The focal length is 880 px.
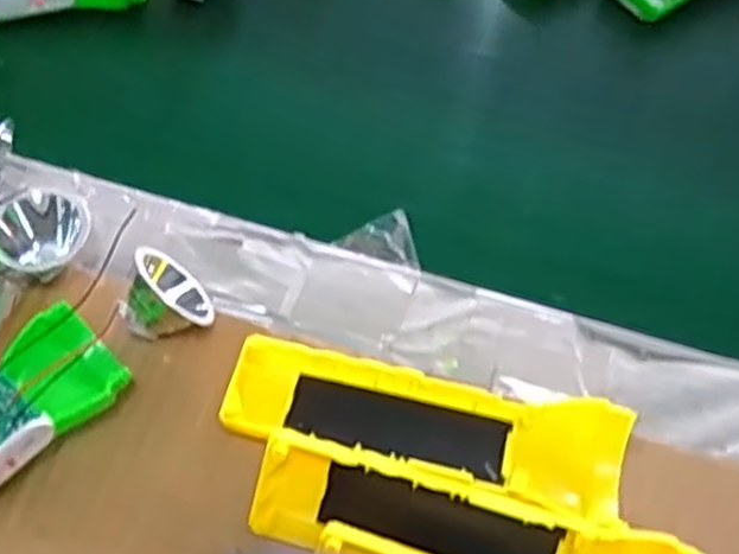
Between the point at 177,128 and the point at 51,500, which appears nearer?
the point at 51,500

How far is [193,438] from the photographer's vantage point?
0.37 meters

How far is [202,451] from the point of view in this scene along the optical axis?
369 millimetres

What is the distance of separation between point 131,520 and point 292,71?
32.0 centimetres

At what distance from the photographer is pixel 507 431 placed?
0.37m

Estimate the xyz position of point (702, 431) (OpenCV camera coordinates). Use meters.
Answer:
(0.145, 0.068, 0.397)

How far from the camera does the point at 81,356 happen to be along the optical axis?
1.176 feet

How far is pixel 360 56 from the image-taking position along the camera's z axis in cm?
57.1

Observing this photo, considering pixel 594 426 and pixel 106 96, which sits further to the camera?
pixel 106 96

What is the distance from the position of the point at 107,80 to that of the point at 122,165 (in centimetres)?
5.8

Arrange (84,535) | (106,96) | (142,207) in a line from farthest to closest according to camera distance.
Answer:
(106,96)
(142,207)
(84,535)

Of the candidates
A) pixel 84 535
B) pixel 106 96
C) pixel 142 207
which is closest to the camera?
pixel 84 535

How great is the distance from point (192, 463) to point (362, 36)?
314 mm

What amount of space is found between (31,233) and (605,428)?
0.869 feet

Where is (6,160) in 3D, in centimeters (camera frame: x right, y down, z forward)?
(-18.0, -5.8, 42.7)

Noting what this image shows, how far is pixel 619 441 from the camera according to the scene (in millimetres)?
368

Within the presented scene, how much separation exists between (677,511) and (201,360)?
211 millimetres

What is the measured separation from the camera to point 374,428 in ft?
1.23

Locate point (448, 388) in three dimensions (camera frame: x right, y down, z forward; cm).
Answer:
(3.3, 4.7, 37.4)

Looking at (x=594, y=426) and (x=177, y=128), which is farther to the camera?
(x=177, y=128)

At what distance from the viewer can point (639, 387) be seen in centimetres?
40.5

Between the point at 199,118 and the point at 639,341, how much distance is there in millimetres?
310

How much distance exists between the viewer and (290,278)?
41.8 cm
